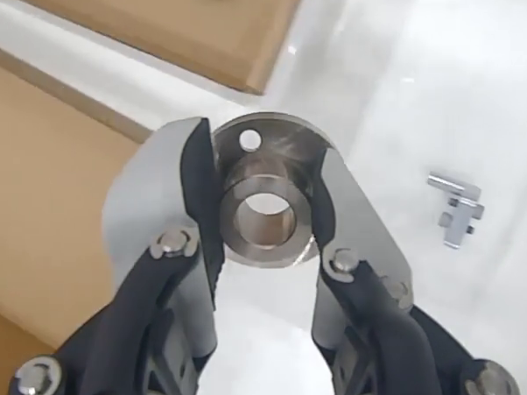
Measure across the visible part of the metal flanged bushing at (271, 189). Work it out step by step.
True size ≈ 4.8 cm
Edges: (271, 113), (271, 267)
Size in the image = 267 − 113 = 154 px
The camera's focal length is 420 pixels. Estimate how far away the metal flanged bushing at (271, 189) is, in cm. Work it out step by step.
Distance = focal length × true size / size in the image = 420 × 4.8 / 154 = 13.1 cm
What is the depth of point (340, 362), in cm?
8.9
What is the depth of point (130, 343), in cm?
7.4
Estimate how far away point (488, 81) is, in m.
0.28
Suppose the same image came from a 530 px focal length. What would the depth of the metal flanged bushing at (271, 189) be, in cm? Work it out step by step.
Distance = focal length × true size / size in the image = 530 × 4.8 / 154 = 16.5 cm
